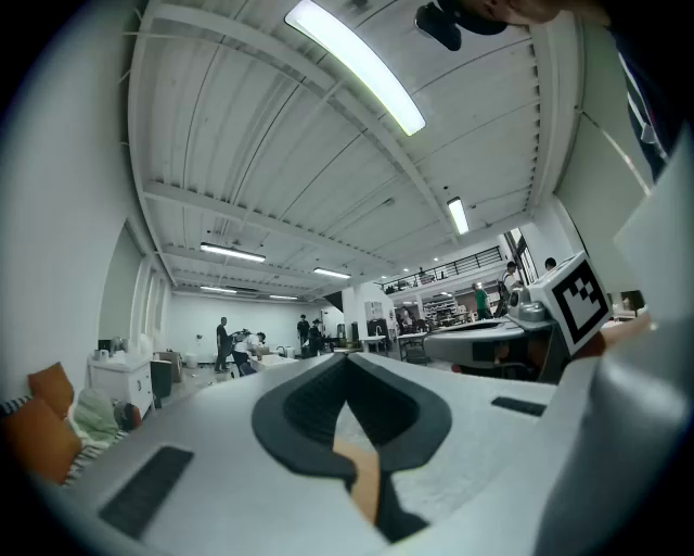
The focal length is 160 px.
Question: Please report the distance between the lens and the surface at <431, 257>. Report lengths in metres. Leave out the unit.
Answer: 4.1

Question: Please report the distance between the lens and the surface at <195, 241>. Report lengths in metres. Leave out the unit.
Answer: 2.5

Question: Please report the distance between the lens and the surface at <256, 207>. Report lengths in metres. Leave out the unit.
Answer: 2.1

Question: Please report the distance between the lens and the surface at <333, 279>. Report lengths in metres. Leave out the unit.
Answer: 4.9

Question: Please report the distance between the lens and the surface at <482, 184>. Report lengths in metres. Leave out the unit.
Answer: 1.9

